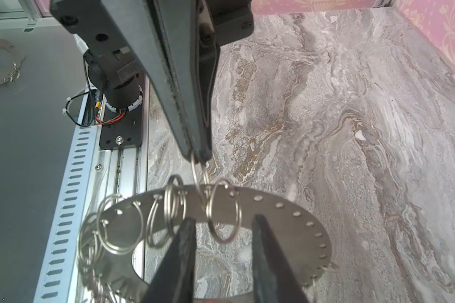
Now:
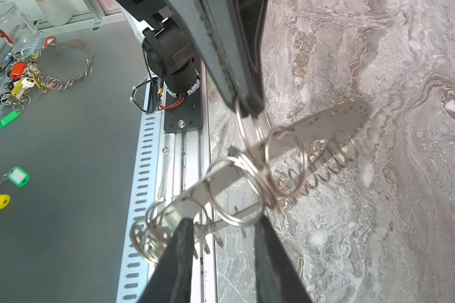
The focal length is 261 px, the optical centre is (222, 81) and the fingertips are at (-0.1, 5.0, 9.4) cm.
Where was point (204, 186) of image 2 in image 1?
[139, 210]
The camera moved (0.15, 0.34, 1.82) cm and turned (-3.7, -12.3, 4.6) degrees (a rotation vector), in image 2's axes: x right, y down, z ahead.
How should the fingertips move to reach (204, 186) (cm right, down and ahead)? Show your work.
Same point in image 1: (139, 210)
Lens distortion: small
With the camera's turn undone = (139, 210) rotated by (3.7, 12.3, -4.6) degrees = (208, 189)
Shift in x = 208 - 204 = 4 px, too small to triangulate
Depth by eye ≈ 9.8 cm
Right of the camera ≈ -0.7 cm
Down from the camera ≈ 3.7 cm
From the fingertips = (right, down, depth) - fingertips = (-0.7, 3.7, 9.8) - (-0.1, 5.0, 9.4) = (-0.6, -1.3, 0.4) cm
If I closed now, would that point be between the fingertips? maybe
